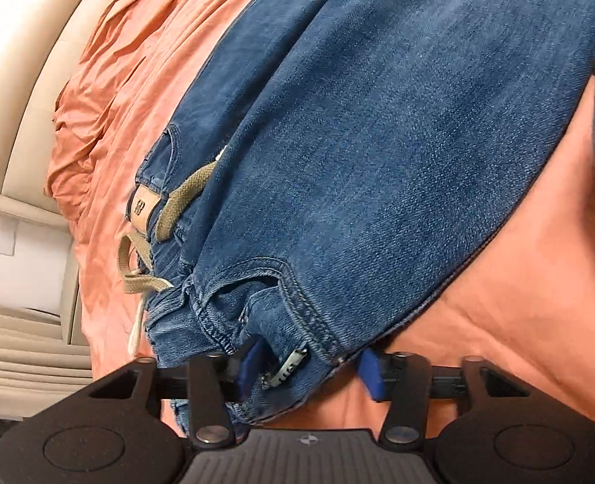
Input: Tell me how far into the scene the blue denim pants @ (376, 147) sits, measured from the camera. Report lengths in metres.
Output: 0.146
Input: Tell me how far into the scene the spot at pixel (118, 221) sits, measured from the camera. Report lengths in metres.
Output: 0.391
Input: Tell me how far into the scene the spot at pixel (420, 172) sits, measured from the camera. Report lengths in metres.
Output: 0.127
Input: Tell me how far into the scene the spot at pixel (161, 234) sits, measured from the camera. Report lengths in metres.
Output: 0.260
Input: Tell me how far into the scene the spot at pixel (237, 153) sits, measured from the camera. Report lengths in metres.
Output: 0.197
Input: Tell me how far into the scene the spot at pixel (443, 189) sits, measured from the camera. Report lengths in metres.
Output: 0.120
